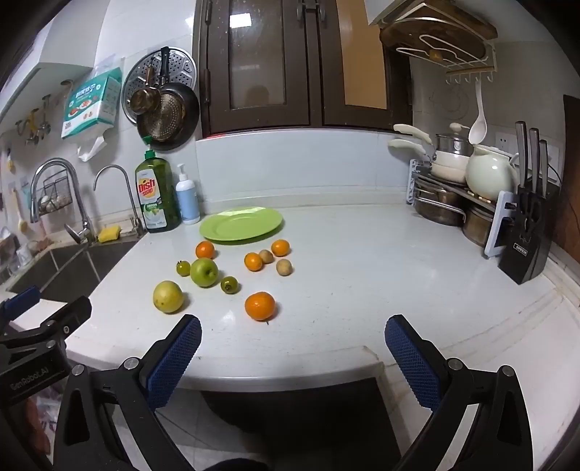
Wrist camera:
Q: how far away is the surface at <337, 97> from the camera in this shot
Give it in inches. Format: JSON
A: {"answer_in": 24.2}
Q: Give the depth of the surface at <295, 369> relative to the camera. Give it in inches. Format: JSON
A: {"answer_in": 8.9}
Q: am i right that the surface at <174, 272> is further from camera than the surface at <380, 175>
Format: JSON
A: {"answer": false}
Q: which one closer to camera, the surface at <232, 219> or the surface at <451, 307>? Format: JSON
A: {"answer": "surface at <451, 307>"}
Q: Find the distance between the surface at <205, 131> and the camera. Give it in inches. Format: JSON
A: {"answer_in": 25.1}
